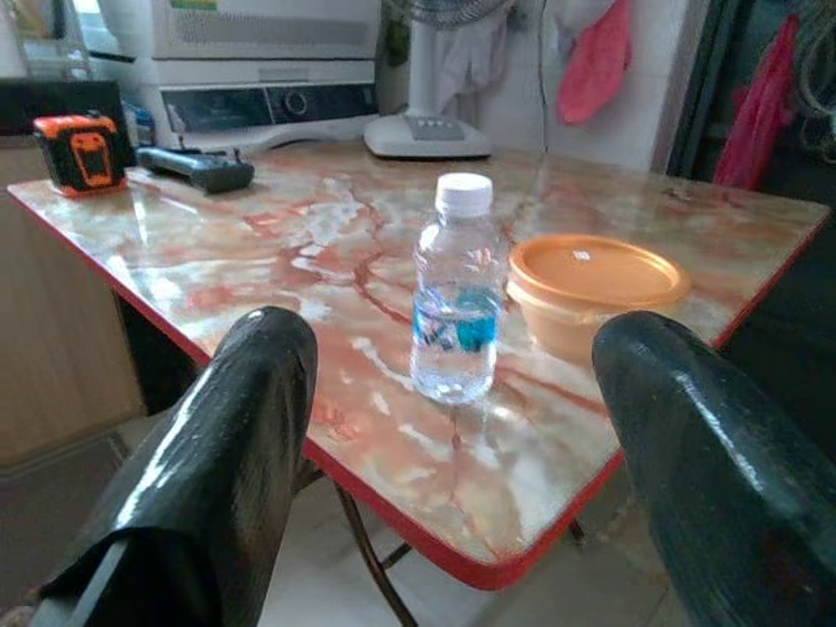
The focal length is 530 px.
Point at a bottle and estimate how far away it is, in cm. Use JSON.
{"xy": [460, 248], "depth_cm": 29.5}
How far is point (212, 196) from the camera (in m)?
0.72
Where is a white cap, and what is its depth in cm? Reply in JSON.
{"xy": [465, 195], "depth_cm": 28.5}
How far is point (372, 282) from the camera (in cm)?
49.1
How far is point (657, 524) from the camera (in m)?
0.08
